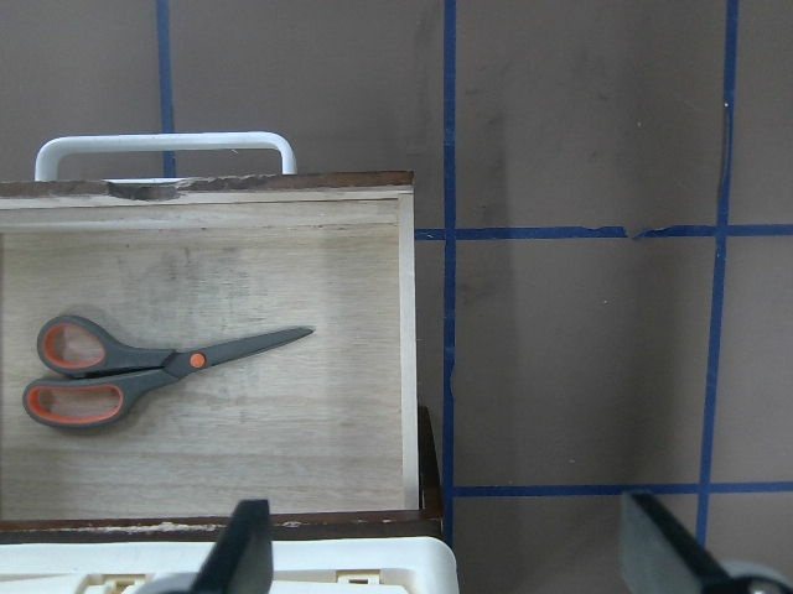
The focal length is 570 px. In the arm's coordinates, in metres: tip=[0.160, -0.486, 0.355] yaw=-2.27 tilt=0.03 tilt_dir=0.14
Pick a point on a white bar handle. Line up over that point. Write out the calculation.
White bar handle: pixel (56, 149)
Going straight down, the gripper lands at: (424, 334)
Error right in the image ≈ -0.237 m
Error up in the image ≈ 0.144 m
Image right, in the arm's axes = (cos(yaw), sin(yaw)) = (cos(-2.27), sin(-2.27)) = (-0.644, -0.765)
Image up, in the arm's axes = (-sin(yaw), cos(yaw)) = (0.765, -0.644)
Move = error right × image right + error up × image up = -0.237 × (-0.644, -0.765) + 0.144 × (0.765, -0.644) = (0.263, 0.089) m
New position = tip + move = (0.160, -0.486) + (0.263, 0.089) = (0.423, -0.397) m
Distance to move = √(0.263² + 0.089²) = 0.278 m
Lined up to begin with (within 0.02 m)? 0.278 ≥ 0.02, so no
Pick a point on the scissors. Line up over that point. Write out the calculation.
Scissors: pixel (112, 374)
Going straight down, the gripper lands at: (424, 334)
Error right in the image ≈ -0.214 m
Error up in the image ≈ -0.006 m
Image right, in the arm's axes = (cos(yaw), sin(yaw)) = (cos(-2.27), sin(-2.27)) = (-0.644, -0.765)
Image up, in the arm's axes = (-sin(yaw), cos(yaw)) = (0.765, -0.644)
Move = error right × image right + error up × image up = -0.214 × (-0.644, -0.765) + (-0.006) × (0.765, -0.644) = (0.133, 0.168) m
New position = tip + move = (0.160, -0.486) + (0.133, 0.168) = (0.293, -0.318) m
Distance to move = √(0.133² + 0.168²) = 0.214 m
Lined up to begin with (within 0.02 m)? 0.214 ≥ 0.02, so no
